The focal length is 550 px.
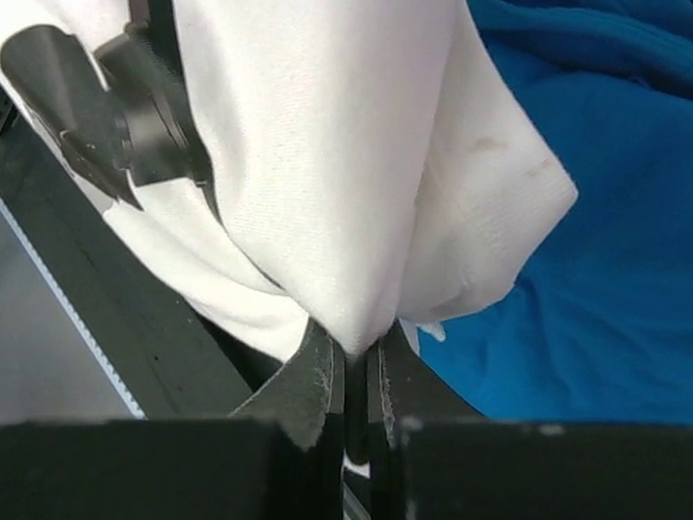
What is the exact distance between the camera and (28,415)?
0.596 metres

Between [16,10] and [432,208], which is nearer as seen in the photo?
[432,208]

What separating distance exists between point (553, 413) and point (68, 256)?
0.481 metres

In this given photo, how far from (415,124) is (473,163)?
0.75 inches

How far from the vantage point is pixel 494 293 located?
0.404ft

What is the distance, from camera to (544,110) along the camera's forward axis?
186 mm

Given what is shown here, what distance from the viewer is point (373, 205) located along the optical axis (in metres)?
0.102

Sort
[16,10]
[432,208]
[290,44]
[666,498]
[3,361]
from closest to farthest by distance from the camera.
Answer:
[666,498] → [290,44] → [432,208] → [16,10] → [3,361]

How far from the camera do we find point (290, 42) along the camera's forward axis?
95 millimetres

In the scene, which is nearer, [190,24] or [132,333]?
[190,24]

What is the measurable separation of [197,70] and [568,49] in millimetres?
133

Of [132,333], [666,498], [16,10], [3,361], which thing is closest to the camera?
[666,498]

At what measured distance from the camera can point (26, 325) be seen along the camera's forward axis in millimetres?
585

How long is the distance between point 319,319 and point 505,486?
0.081 metres

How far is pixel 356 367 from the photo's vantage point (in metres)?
0.103

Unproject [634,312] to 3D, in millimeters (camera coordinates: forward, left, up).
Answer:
(202, -109, -20)

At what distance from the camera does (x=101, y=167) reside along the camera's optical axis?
16.5 centimetres

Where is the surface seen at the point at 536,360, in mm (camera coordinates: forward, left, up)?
(230, -80, -42)

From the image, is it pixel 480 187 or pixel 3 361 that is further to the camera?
pixel 3 361

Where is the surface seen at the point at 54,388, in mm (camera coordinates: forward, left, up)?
(570, 297, -131)

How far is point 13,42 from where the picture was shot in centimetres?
16.3

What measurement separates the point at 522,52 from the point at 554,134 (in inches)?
1.23

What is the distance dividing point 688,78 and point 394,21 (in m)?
0.138
